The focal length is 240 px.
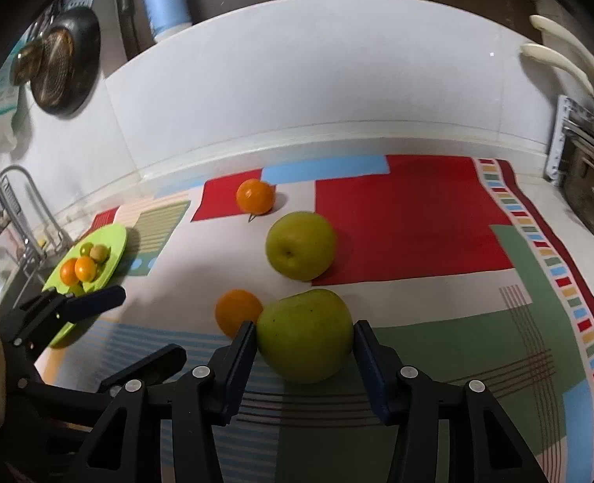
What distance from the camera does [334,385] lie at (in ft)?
0.380

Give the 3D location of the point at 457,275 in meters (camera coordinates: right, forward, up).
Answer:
(0.122, 0.153, -0.024)

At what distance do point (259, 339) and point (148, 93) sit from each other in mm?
371

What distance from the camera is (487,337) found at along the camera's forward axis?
0.364ft

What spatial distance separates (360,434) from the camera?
0.299 feet

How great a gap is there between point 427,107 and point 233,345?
0.344m

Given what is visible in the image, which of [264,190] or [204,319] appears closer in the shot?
[204,319]

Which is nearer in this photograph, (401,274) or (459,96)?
(401,274)

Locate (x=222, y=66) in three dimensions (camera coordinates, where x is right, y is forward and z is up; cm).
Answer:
(-9.7, 24.3, 22.9)

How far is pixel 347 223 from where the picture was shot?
0.724 feet

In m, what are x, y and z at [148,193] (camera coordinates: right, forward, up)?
(-0.258, 0.358, 0.088)

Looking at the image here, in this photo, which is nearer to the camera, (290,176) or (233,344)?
(233,344)

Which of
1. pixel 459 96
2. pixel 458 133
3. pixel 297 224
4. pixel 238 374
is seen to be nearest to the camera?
pixel 238 374

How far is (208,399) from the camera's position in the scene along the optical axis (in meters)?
0.063

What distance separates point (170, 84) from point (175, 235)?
0.219m

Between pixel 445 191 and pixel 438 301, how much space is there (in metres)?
0.148

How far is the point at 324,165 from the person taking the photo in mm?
296

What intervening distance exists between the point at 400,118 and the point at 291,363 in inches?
12.42

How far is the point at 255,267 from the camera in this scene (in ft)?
0.655

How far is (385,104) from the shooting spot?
0.866ft

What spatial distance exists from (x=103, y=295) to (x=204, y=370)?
12.9 centimetres

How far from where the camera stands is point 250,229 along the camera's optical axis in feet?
0.795

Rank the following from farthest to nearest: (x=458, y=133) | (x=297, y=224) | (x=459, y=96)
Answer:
(x=458, y=133)
(x=459, y=96)
(x=297, y=224)
